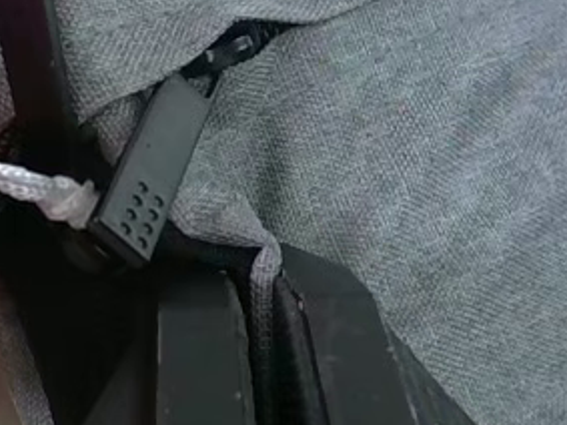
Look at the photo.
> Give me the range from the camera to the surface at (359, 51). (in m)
Roughly 0.114 metres from the viewpoint.
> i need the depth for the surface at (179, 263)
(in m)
It's 0.086 metres away.
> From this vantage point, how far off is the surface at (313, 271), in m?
Depth: 0.084 metres.
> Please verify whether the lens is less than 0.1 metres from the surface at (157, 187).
yes
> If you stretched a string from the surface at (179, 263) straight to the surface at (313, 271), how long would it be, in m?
I'd say 0.015 metres.
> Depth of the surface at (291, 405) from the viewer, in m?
0.070 metres.
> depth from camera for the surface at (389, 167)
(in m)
Estimated at 0.112 metres.
